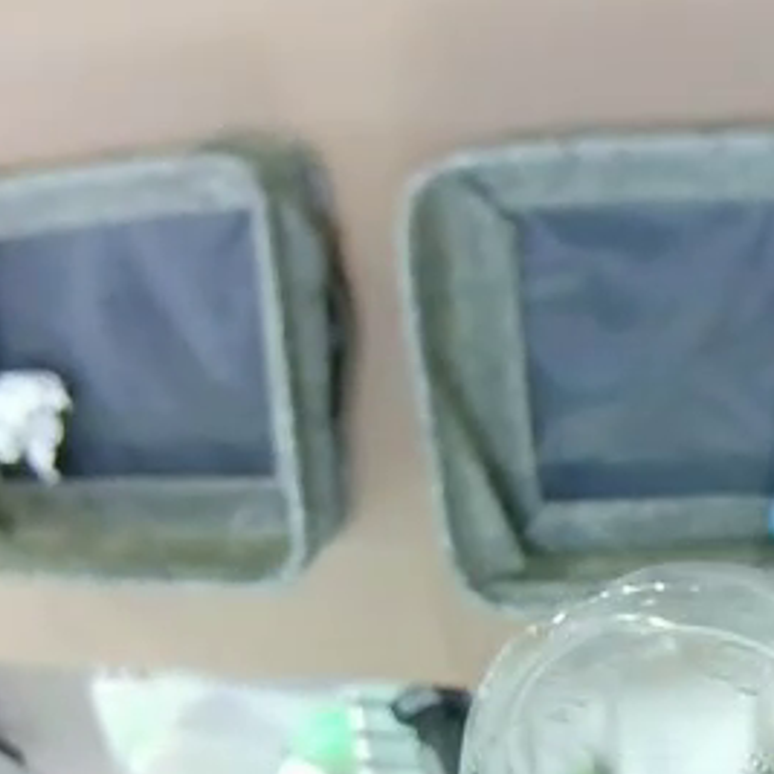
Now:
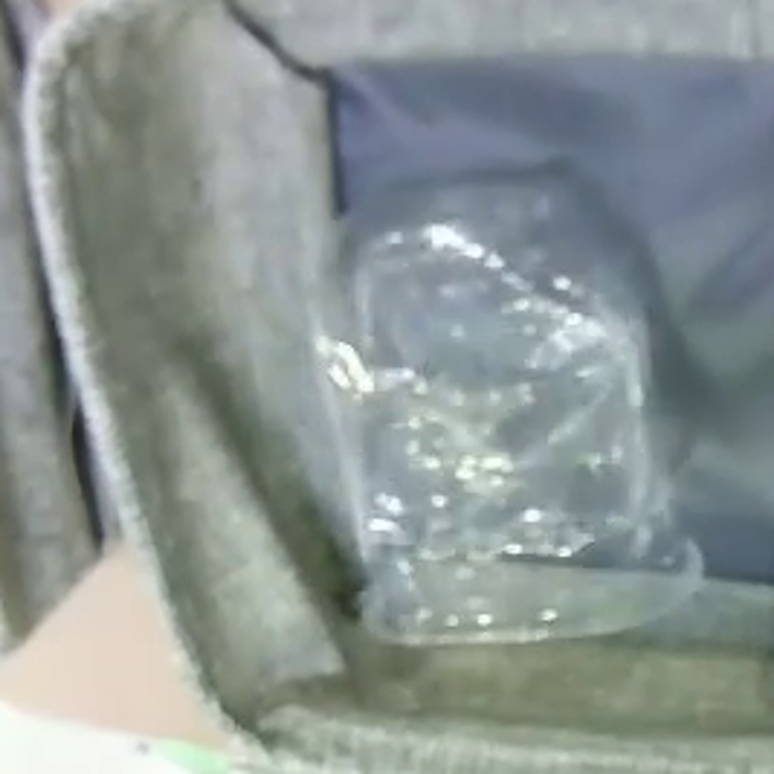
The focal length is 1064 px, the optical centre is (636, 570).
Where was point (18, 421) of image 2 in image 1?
[314, 424]
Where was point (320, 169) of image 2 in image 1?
[511, 269]
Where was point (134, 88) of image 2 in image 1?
[423, 219]
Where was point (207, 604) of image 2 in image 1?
[456, 515]
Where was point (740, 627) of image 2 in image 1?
[759, 525]
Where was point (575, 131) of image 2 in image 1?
[653, 243]
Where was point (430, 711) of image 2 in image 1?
[585, 579]
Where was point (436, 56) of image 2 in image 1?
[577, 205]
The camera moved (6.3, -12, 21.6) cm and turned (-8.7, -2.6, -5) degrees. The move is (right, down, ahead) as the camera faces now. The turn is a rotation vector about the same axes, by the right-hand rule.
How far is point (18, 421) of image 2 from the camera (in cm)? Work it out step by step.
Match in image 1: (314, 424)
Lens distortion: too large to triangulate
Depth ≈ 29.0 cm
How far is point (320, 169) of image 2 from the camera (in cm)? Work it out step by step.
Match in image 1: (511, 269)
Lens distortion: too large to triangulate
Depth ≈ 26.7 cm
